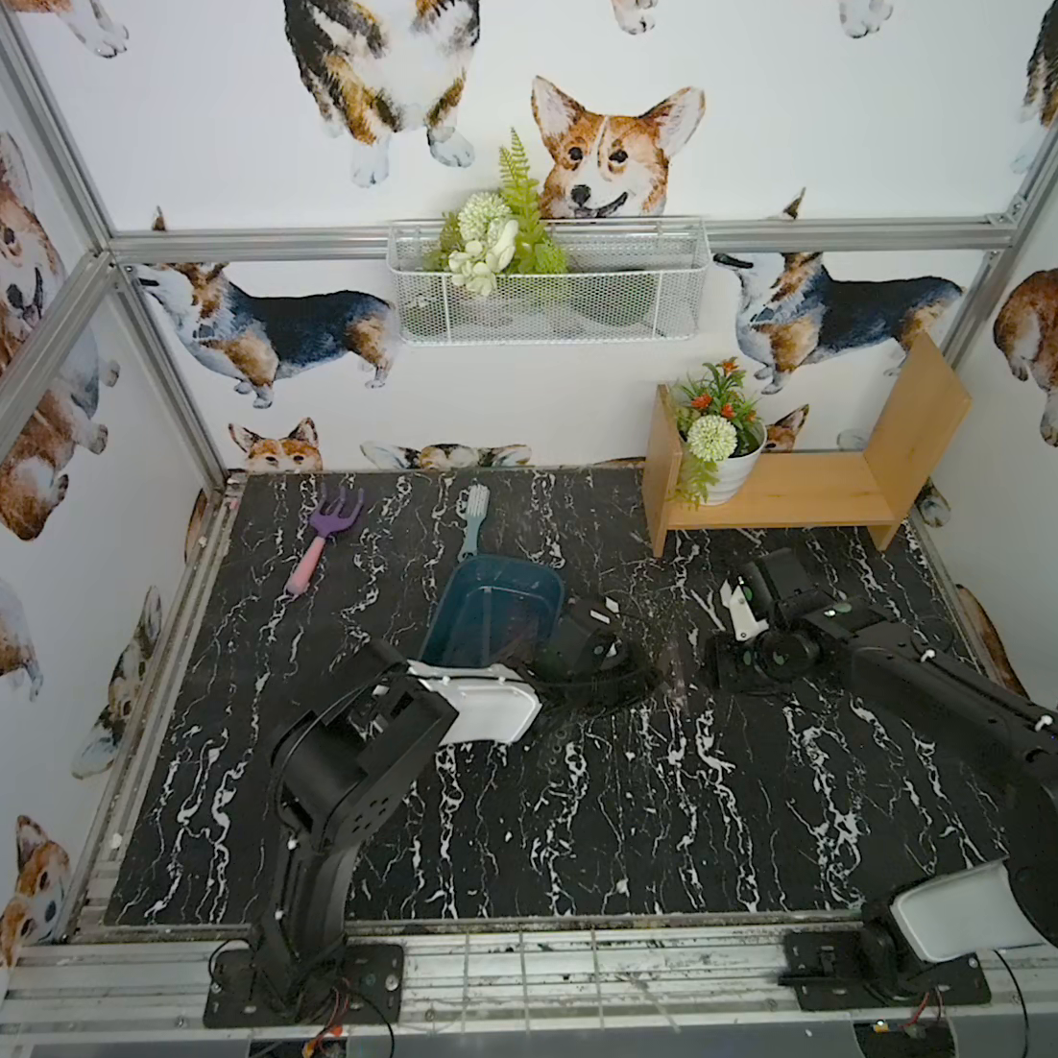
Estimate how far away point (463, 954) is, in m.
0.777
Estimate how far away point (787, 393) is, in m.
1.170
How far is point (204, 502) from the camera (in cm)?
125.2
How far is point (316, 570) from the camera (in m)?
1.105
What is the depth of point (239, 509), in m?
1.206
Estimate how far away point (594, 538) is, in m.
1.151
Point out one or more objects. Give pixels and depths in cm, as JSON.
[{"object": "wooden corner shelf", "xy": [875, 488], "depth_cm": 111.6}, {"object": "potted flower white pot", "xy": [721, 432], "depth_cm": 95.8}, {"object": "purple pink toy fork", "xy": [324, 521], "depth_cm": 117.1}]
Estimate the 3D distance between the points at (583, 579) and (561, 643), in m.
0.347
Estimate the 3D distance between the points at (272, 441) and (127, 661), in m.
0.425
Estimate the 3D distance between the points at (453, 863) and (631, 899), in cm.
20.7
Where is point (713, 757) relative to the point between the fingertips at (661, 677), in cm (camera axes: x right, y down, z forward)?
6.3, 9.9, -1.6
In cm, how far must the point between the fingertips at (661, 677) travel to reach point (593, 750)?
12.9
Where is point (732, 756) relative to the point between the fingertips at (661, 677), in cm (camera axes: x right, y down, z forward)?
8.7, 9.8, -1.1
